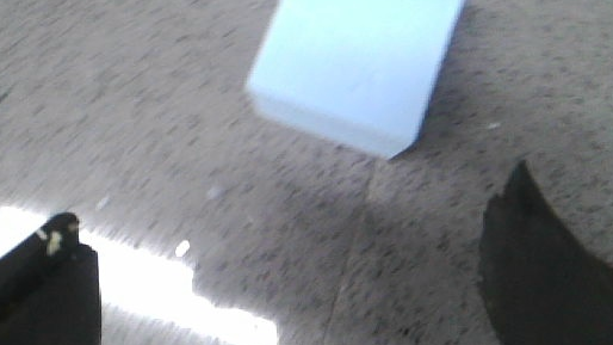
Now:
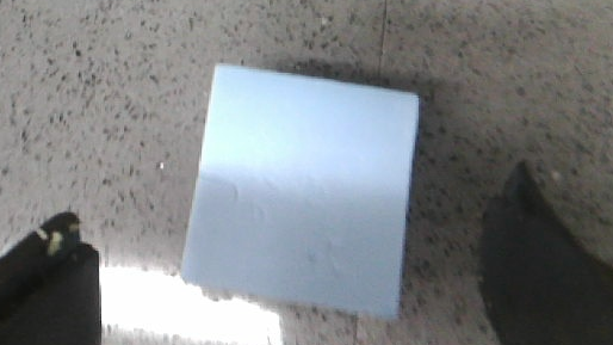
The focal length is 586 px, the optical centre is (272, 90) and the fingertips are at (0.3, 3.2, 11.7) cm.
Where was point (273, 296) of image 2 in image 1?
[315, 111]
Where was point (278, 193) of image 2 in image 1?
[337, 34]
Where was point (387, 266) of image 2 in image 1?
[412, 105]
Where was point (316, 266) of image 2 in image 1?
[356, 92]
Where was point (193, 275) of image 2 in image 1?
[261, 78]
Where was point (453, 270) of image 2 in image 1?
[459, 161]
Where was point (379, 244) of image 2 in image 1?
[411, 84]
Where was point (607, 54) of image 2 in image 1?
out of view
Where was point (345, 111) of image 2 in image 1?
out of view
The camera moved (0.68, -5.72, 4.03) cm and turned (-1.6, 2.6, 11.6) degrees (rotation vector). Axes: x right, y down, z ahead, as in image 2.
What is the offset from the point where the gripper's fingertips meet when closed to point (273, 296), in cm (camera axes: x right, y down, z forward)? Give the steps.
Same point in image 1: (315, 111)
Lens distortion: small
Without the rotation = (315, 111) rotated by (1.6, -2.6, -11.6) degrees = (290, 88)
Disparity in y = 88 - 296 = -208 px
Pixels from centre = 88 - 90 = -2 px
Depth = (focal length · move down - pixels from centre · move ahead) / disparity = (586 · (-5.72) - (-2) · 4.03) / (-208) = (-3351.92 - (-8.06)) / (-208) = -3343.86 / (-208) = 16.1 cm
Right of the camera = (x - centre x) · depth / focal length = (273 - 272) · 16.1 / 586 = 0.0 cm
Down from the camera = (y - centre y) · depth / focal length = (296 - 90) · 16.1 / 586 = 5.7 cm
From the fingertips = (right, down, depth) - fingertips = (0.0, 5.7, 16.1) - (0.3, 3.2, 11.7) = (-0.3, 2.5, 4.4) cm
Between the fingers? no
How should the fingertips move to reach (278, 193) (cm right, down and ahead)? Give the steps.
Same point in image 1: (337, 34)
Lens distortion: small
Without the rotation = (337, 34) rotated by (1.6, -2.6, -11.6) degrees = (296, 9)
Disparity in y = 9 - 193 = -184 px
Pixels from centre = 9 - 90 = -81 px
Depth = (focal length · move down - pixels from centre · move ahead) / disparity = (586 · (-5.72) - (-81) · 4.03) / (-184) = (-3351.92 - (-326.43)) / (-184) = -3025.49 / (-184) = 16.4 cm
Right of the camera = (x - centre x) · depth / focal length = (278 - 272) · 16.4 / 586 = 0.2 cm
Down from the camera = (y - centre y) · depth / focal length = (193 - 90) · 16.4 / 586 = 2.9 cm
From the fingertips = (right, down, depth) - fingertips = (0.2, 2.9, 16.4) - (0.3, 3.2, 11.7) = (-0.1, -0.3, 4.7) cm
Between the fingers? no
